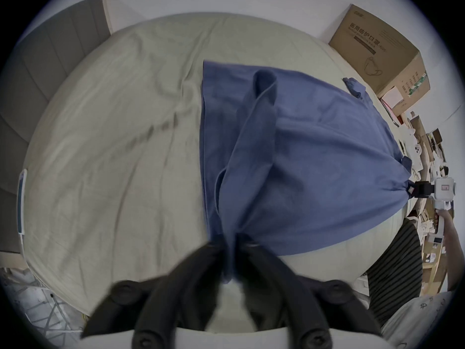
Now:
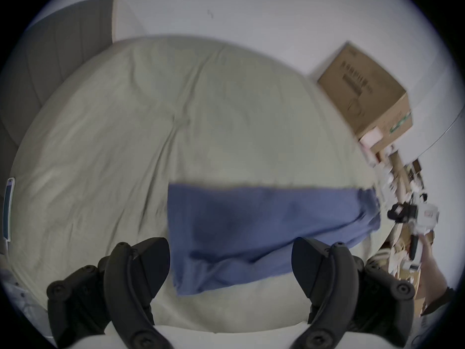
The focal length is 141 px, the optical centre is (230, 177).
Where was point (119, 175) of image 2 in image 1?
[138, 119]
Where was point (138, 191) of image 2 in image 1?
[160, 129]
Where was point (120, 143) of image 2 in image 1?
[138, 93]
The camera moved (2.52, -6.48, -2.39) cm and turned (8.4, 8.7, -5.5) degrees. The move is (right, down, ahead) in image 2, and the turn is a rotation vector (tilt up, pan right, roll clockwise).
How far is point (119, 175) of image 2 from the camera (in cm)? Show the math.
Same point in image 1: (138, 119)
Lens distortion: too large to triangulate
Depth ≈ 16.7 cm
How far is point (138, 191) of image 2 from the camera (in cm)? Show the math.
Same point in image 1: (160, 129)
Lens distortion: too large to triangulate
Depth ≈ 17.0 cm
